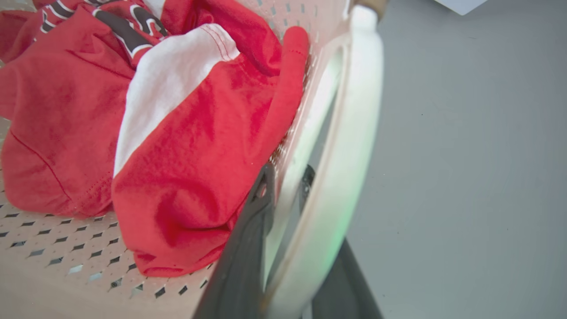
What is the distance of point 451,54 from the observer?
0.464 m

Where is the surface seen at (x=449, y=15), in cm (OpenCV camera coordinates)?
(37.4, -31.1, 46.2)

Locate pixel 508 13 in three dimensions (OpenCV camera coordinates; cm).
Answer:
(53.2, -33.4, 46.9)

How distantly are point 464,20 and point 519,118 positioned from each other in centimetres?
26.0

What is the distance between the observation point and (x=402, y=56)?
457 millimetres

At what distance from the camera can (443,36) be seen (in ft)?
1.517

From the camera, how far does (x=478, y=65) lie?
0.468 metres

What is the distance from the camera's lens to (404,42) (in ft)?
1.499

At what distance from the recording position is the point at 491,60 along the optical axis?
47.0cm

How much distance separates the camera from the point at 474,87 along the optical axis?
46.8 centimetres

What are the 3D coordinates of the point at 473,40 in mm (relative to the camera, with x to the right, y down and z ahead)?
(432, -260, 467)

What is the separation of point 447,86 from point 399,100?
119 millimetres

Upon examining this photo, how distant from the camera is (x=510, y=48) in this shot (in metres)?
0.472

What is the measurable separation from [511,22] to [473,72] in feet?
0.550

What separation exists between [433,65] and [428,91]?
0.060 metres

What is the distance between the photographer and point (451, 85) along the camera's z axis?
465 mm
